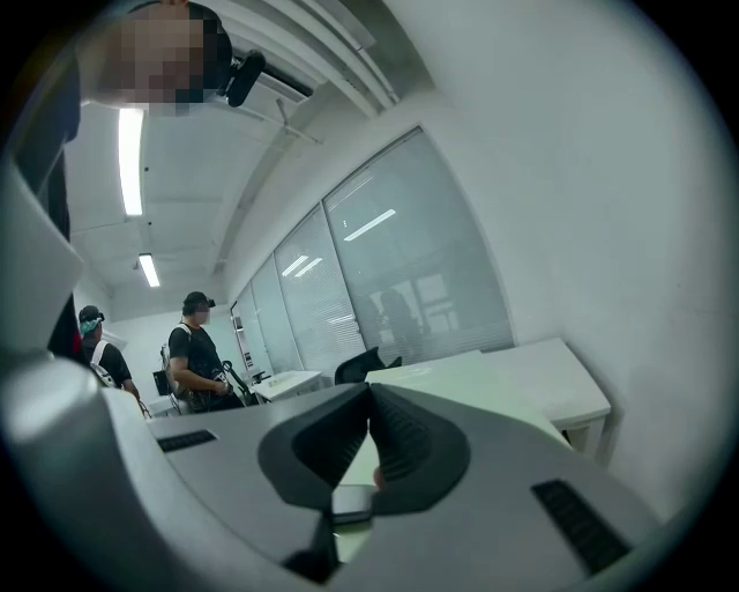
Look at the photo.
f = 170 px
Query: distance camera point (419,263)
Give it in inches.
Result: 42.6 in
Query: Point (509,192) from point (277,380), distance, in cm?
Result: 251.6 cm
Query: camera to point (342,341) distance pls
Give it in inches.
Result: 59.9 in
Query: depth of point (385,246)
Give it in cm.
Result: 120.9 cm
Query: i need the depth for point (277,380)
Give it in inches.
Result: 65.7 in
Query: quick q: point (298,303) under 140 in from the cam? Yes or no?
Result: yes
